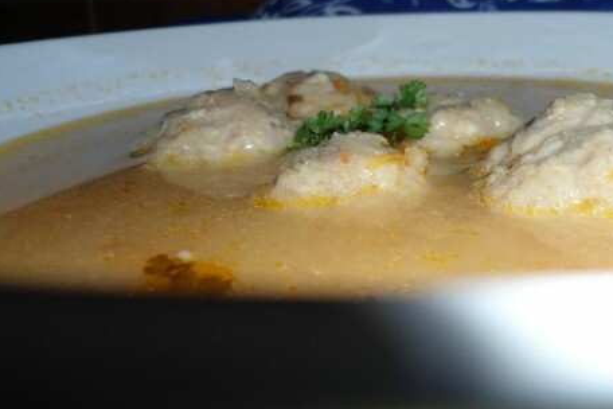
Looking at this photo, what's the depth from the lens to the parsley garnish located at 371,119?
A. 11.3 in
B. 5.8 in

A

